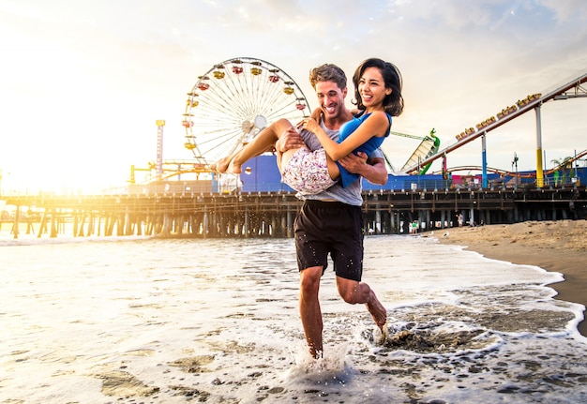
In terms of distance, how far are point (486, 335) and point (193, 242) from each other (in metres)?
21.5

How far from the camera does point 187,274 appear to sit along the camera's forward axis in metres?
7.48

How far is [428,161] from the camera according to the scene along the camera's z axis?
129ft

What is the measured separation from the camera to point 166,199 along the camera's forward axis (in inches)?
1340

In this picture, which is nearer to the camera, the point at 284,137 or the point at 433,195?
the point at 284,137

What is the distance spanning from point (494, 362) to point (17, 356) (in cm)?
294

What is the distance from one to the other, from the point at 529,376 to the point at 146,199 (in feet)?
116

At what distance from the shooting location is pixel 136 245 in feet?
68.8

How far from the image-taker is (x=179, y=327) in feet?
11.2

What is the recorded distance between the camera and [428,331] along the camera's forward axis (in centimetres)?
306

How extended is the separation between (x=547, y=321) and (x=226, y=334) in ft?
7.98

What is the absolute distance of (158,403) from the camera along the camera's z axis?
6.38ft

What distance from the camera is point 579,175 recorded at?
44.9 metres

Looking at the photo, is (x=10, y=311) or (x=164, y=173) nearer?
(x=10, y=311)

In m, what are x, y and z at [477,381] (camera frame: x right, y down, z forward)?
(0.93, 0.91, 2.10)

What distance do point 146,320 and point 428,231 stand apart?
90.6 ft

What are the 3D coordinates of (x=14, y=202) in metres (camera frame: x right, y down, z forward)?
(-27.06, 0.00, 40.22)

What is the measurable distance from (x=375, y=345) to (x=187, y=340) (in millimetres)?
1347

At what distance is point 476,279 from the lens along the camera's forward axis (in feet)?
18.4

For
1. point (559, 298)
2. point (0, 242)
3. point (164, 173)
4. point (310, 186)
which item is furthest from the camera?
point (164, 173)

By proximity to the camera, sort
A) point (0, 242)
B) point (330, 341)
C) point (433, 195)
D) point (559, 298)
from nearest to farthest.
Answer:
1. point (330, 341)
2. point (559, 298)
3. point (0, 242)
4. point (433, 195)

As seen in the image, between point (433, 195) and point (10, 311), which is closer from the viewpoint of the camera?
point (10, 311)

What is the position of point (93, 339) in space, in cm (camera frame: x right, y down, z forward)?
(-149, 103, 309)
